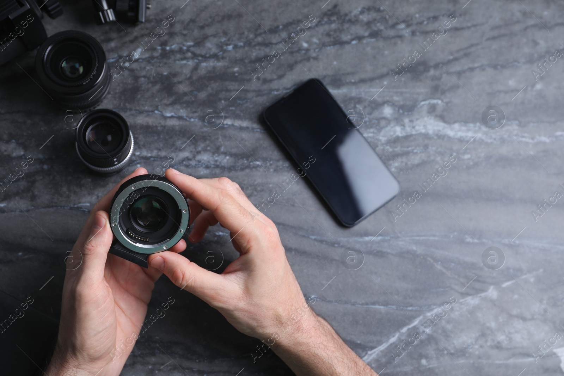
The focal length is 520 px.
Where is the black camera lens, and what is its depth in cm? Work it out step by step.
Pixel: (148, 217)
Opposite edges: (125, 258), (167, 179)
Apparent size = sqrt((167 - 125)**2 + (258 - 179)**2) = 89 px
Physical size ~ 7.2 cm
Depth = focal length * physical size / apparent size = 520 * 7.2 / 89 = 42.1 cm
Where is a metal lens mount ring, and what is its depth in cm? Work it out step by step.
Pixel: (140, 189)
Opposite edges: (116, 192), (183, 235)
Apparent size = sqrt((183 - 116)**2 + (235 - 192)**2) = 80 px
Physical size ~ 6.2 cm
Depth = focal length * physical size / apparent size = 520 * 6.2 / 80 = 40.3 cm
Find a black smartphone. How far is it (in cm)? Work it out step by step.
Pixel: (332, 152)
Opposite edges: (287, 94), (376, 209)
Apparent size = sqrt((376 - 287)**2 + (209 - 94)**2) = 145 px
Physical size ~ 14.8 cm
Depth = focal length * physical size / apparent size = 520 * 14.8 / 145 = 53.1 cm
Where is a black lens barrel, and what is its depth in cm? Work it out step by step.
Pixel: (82, 81)
Opposite edges: (52, 35), (94, 106)
Apparent size = sqrt((94 - 52)**2 + (106 - 35)**2) = 82 px
Physical size ~ 7.5 cm
Depth = focal length * physical size / apparent size = 520 * 7.5 / 82 = 47.6 cm
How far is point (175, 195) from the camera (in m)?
0.418
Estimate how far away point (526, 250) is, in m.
0.552
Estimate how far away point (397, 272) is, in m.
0.535
